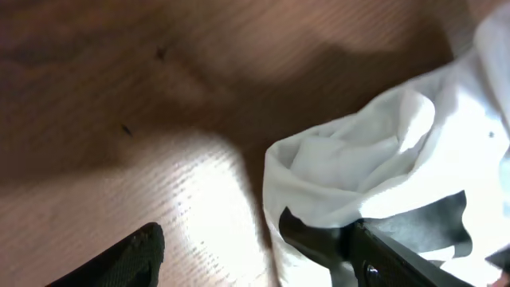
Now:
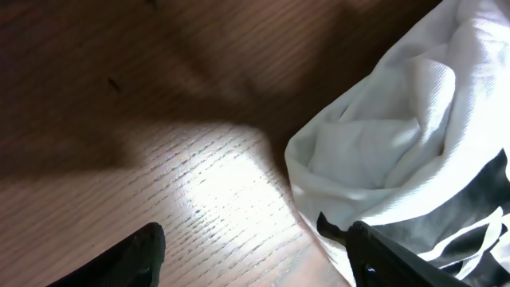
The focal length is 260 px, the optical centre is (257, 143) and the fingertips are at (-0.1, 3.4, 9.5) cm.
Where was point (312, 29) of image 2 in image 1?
[303, 56]
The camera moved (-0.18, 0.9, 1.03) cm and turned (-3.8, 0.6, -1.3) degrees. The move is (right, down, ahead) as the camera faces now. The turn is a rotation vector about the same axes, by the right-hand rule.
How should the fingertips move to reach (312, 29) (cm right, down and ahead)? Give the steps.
Same point in image 1: (303, 56)
Lens distortion: small
With the camera's turn undone = (303, 56) rotated by (3.8, -0.6, 1.3) degrees = (304, 38)
Disparity in y = 38 - 29 = 9 px, too small to triangulate
Depth: about 13.1 cm
Right of the camera = (x - centre x) * depth / focal length = (312 - 257) * 13.1 / 260 = 2.8 cm
Down from the camera = (y - centre y) * depth / focal length = (29 - 143) * 13.1 / 260 = -5.7 cm
From the fingertips = (right, down, depth) - fingertips = (2.8, -5.7, 13.1) - (-0.1, 3.4, 9.5) = (2.9, -9.1, 3.6) cm
Between the fingers? no
